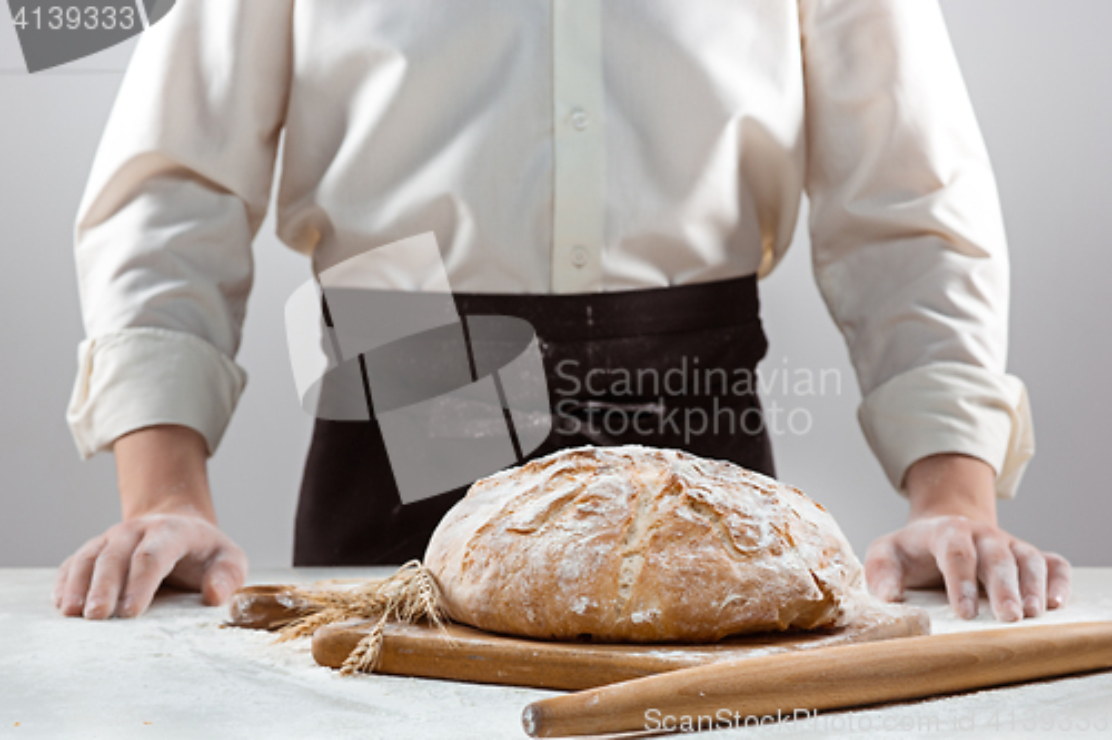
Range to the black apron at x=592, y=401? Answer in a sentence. The distance from the camera to the black apron at x=592, y=401 is 151.4 cm.
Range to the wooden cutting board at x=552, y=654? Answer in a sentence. The distance from the camera to the wooden cutting board at x=552, y=654 is 97.0 cm.
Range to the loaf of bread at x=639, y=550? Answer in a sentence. The distance from the camera to the loaf of bread at x=639, y=550 is 101.1 cm.
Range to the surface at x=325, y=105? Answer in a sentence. The distance from the camera to the surface at x=325, y=105 is 154.7 cm.
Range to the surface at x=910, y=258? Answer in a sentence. The distance from the camera to the surface at x=910, y=258 is 157.3 cm.
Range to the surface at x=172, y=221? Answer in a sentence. The distance from the camera to the surface at x=172, y=221 is 151.2 cm.
